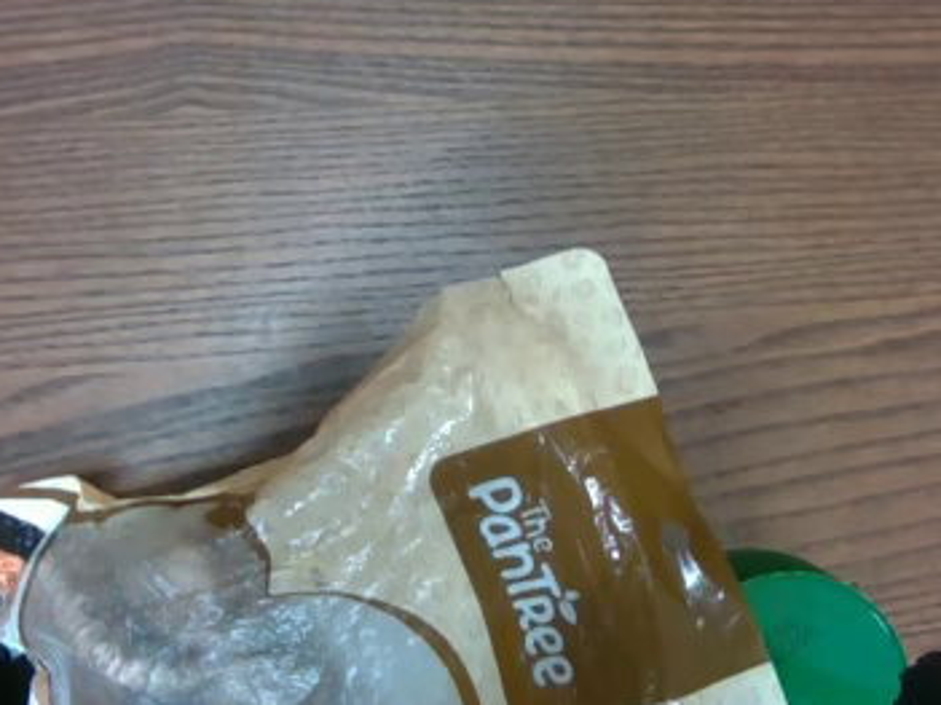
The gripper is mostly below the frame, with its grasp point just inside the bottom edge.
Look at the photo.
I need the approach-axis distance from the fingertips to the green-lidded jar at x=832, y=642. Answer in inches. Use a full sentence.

The remaining forward travel before the fingers are even with the green-lidded jar at x=832, y=642 is 3.7 inches.

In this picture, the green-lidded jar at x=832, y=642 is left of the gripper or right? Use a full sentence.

To reach the green-lidded jar at x=832, y=642, the hand has to go right.

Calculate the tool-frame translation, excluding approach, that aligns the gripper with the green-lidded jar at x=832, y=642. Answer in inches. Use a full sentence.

In the gripper's own frame, pointing the fingers straight at the green-lidded jar at x=832, y=642 calls for a shift of 3.3 inches to the right and 3.0 inches down.

